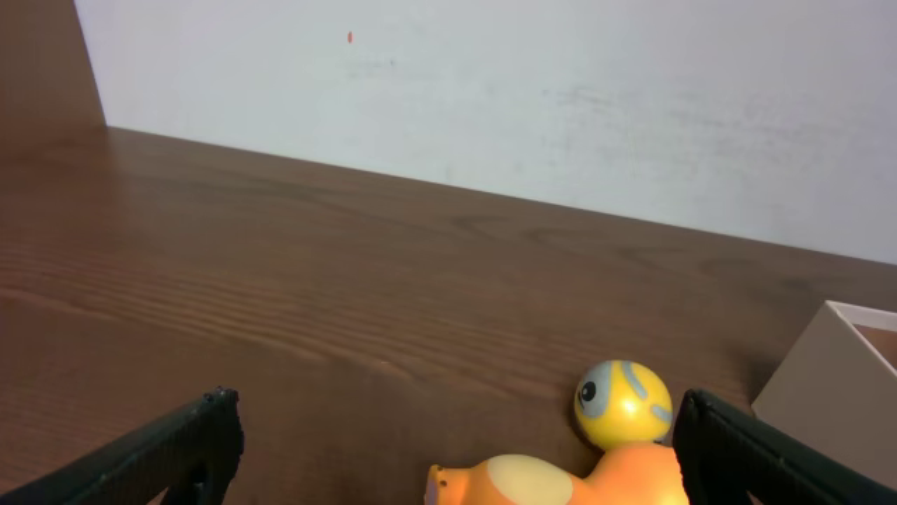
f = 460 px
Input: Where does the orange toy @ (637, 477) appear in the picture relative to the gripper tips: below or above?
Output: Below
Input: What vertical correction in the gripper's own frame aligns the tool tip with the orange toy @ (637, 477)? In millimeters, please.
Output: Down by 116 millimeters
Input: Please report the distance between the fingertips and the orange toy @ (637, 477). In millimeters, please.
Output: 164 millimeters
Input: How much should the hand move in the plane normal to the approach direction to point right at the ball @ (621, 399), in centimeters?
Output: Right by 10 centimeters / down by 12 centimeters
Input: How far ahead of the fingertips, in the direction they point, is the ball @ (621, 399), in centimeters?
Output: 13 centimeters
